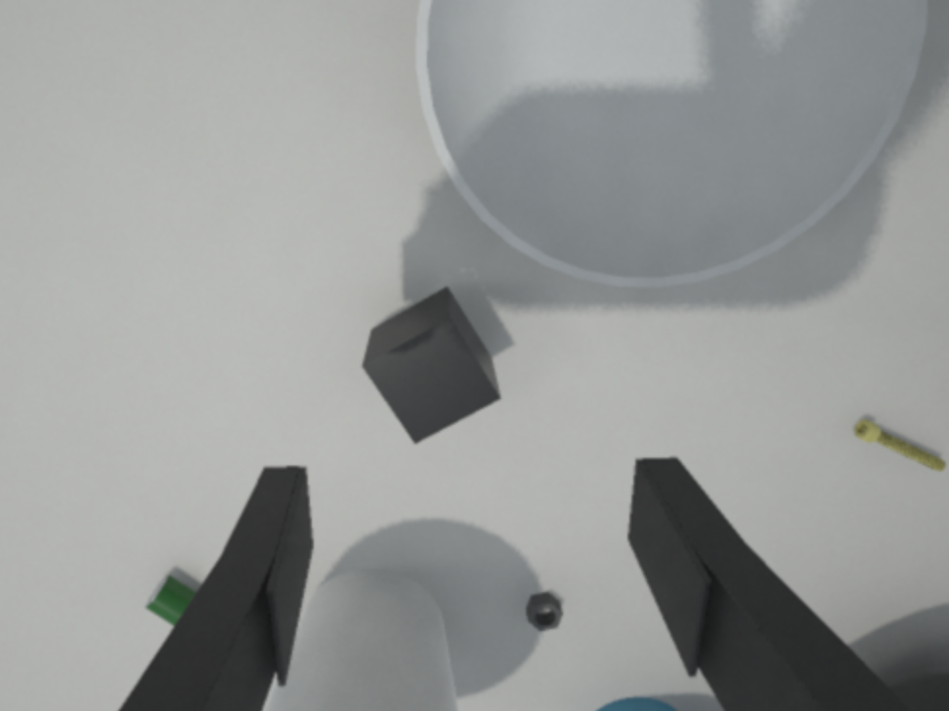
With respect to the gripper tips, the lateral displacement of the bowl at (673, 18) is 69mm to the right.
Lining up the fingers on the spot at (336, 513) means moving them 43mm to the left and 86mm down.
The arm's lateral step to align the jaws with the bolt is 167mm to the right.
For a straight-on approach to the nut, shift the end effector 43mm to the right and 133mm down.
The forward offset of the nut from the gripper's fingertips along the gripper's pointing direction is 95mm.
To be level with the bolt, the gripper must still advance 92mm.
Laterally, the cube lies away from the gripper tips by 6mm to the left.
